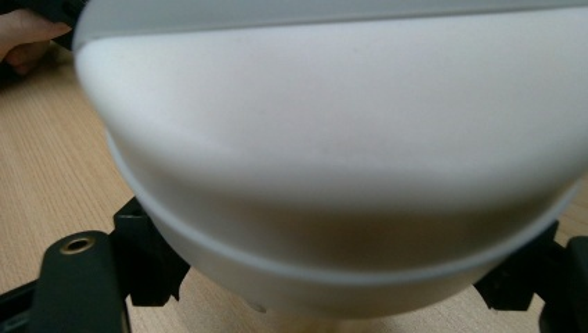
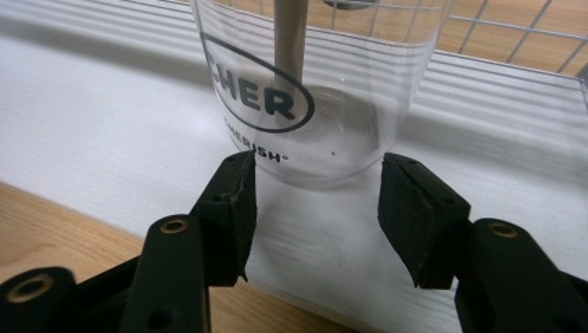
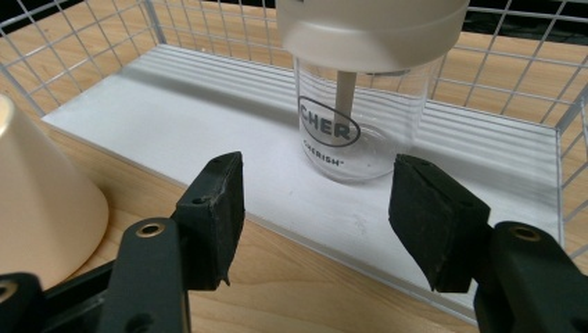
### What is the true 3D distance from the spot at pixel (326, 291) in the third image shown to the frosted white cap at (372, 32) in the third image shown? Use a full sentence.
The spot at pixel (326, 291) in the third image shown and the frosted white cap at (372, 32) in the third image shown sit about 12.9 cm from each other.

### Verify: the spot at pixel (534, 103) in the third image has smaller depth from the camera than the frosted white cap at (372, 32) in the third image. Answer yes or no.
no

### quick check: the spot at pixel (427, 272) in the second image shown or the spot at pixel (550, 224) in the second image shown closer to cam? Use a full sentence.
Comparing the spot at pixel (427, 272) in the second image shown with the spot at pixel (550, 224) in the second image shown, the nearer to the camera is the spot at pixel (427, 272) in the second image shown.

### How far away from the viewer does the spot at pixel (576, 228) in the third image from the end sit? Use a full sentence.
Along the camera's viewing axis, the spot at pixel (576, 228) in the third image from the end is 14.3 cm out.

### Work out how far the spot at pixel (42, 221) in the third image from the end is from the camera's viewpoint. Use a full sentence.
The estimated depth of the spot at pixel (42, 221) in the third image from the end from the camera is 16.0 cm.

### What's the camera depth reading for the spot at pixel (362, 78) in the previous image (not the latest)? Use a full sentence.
From the lens, the spot at pixel (362, 78) in the previous image (not the latest) is about 8.3 cm away.

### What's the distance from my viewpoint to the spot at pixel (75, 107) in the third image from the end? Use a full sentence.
The depth of the spot at pixel (75, 107) in the third image from the end is 22.0 cm.

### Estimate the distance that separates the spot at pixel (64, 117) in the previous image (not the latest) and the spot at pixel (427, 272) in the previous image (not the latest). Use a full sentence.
The straight-line distance between the spot at pixel (64, 117) in the previous image (not the latest) and the spot at pixel (427, 272) in the previous image (not the latest) is 17.1 cm.

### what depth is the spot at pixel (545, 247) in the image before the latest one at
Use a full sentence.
The camera sees the spot at pixel (545, 247) in the image before the latest one at a depth of 10.5 cm.

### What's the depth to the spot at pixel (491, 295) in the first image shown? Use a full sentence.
Measured from the camera, the spot at pixel (491, 295) in the first image shown is 7.4 cm away.

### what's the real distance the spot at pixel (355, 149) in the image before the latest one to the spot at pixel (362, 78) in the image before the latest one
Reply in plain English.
Straight-line distance, the spot at pixel (355, 149) in the image before the latest one to the spot at pixel (362, 78) in the image before the latest one: 3.1 cm.

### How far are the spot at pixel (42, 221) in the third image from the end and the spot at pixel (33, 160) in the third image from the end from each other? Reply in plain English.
Straight-line distance, the spot at pixel (42, 221) in the third image from the end to the spot at pixel (33, 160) in the third image from the end: 5.2 cm.

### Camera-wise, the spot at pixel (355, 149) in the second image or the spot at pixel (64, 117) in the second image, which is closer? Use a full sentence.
Looking at the spot at pixel (355, 149) in the second image and the spot at pixel (64, 117) in the second image, what sits nearer the lens is the spot at pixel (355, 149) in the second image.

